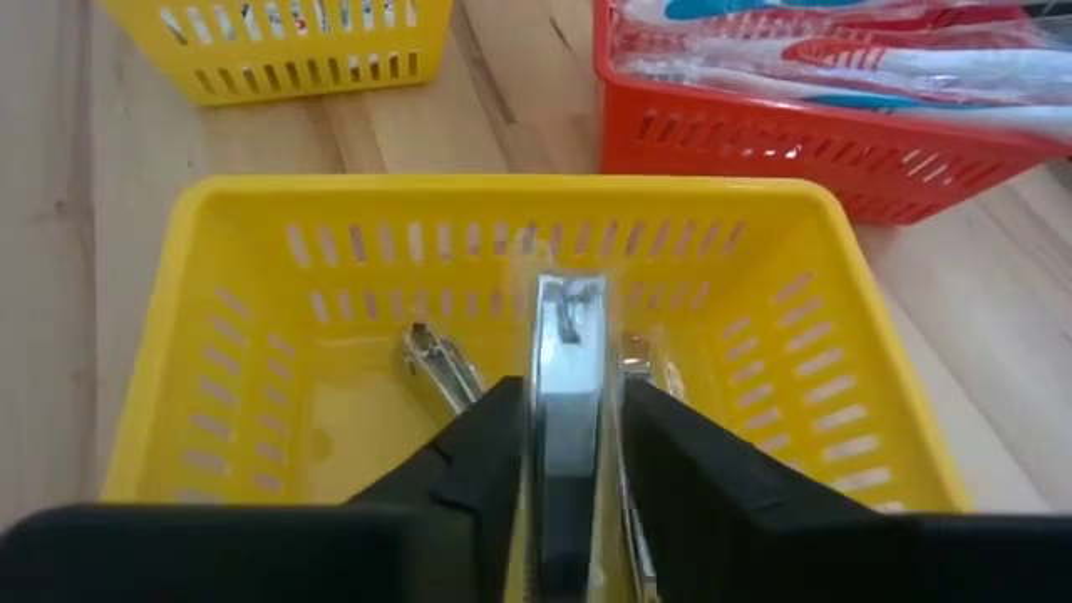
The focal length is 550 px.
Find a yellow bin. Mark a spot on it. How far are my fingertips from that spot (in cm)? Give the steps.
Where the fingertips would meet: at (583, 397), depth ≈ 10.9 cm
Yellow bin: at (243, 51), depth ≈ 17.6 cm
Ahead = object depth - fingertip depth = 17.6 - 10.9 = 6.7 cm
Right of the fingertips ≈ -10.4 cm
Down from the fingertips ≈ -10.1 cm
Straight-line distance = sqrt(ahead^2 + right^2 + down^2) = sqrt(6.7^2 + (-10.4)^2 + (-10.1)^2) = 16.0 cm
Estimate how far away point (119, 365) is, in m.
0.151
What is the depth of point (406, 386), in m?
0.156
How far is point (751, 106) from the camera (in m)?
0.153
